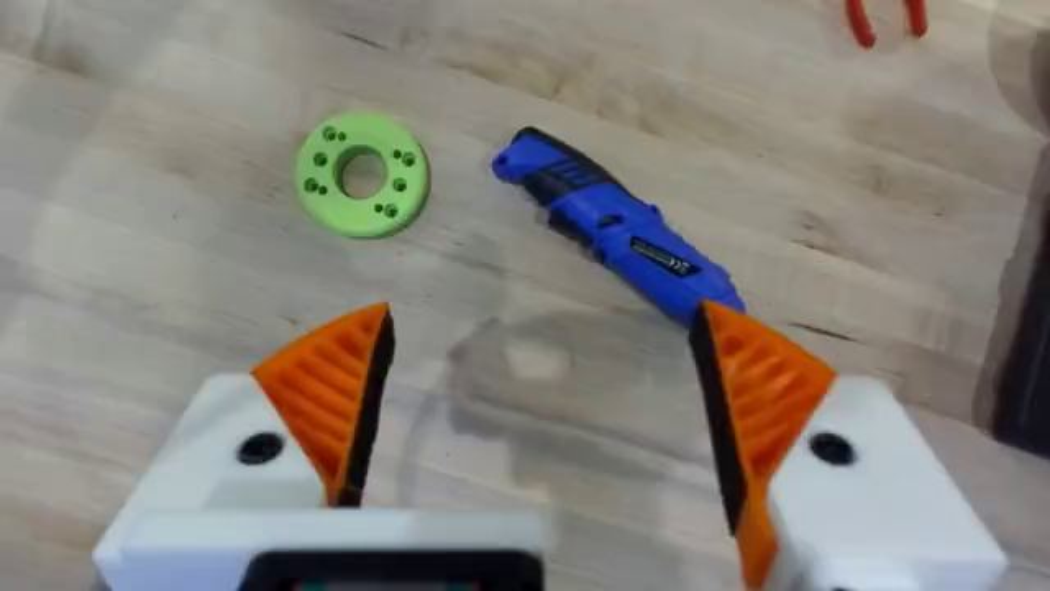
<question>The green disc at (355, 133) — how wide is it in reality?</question>
<answer>9.1 centimetres</answer>
